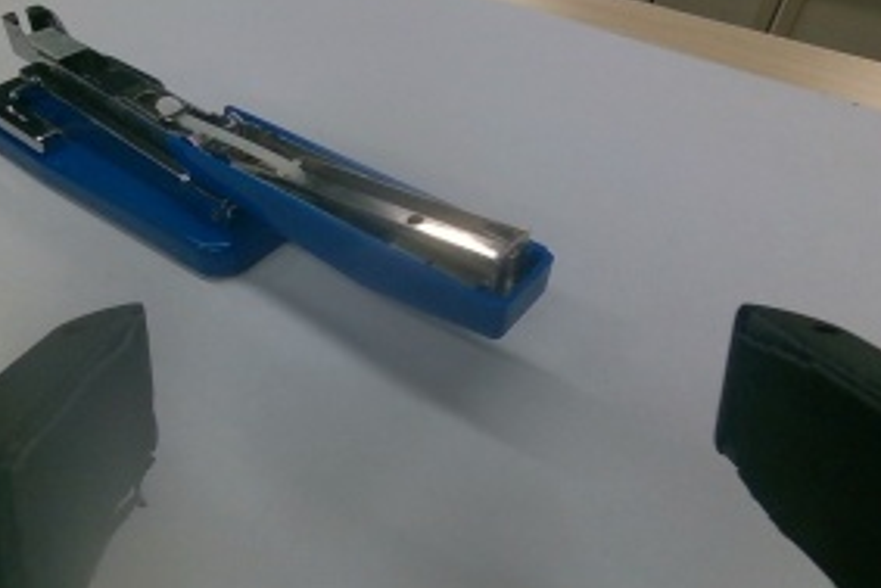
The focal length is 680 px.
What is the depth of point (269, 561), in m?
0.141
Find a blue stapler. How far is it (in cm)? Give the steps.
Position in the image: (210, 182)
Edges: (217, 274), (284, 130)
Apparent span = √((284 − 217)² + (274 − 130)²) = 159 px
Physical span ≈ 4.6 cm
Depth = focal length × physical span ÷ apparent span = 680 × 4.6 ÷ 159 = 19.7 cm
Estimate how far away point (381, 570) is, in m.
0.140
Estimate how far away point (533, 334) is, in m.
0.186
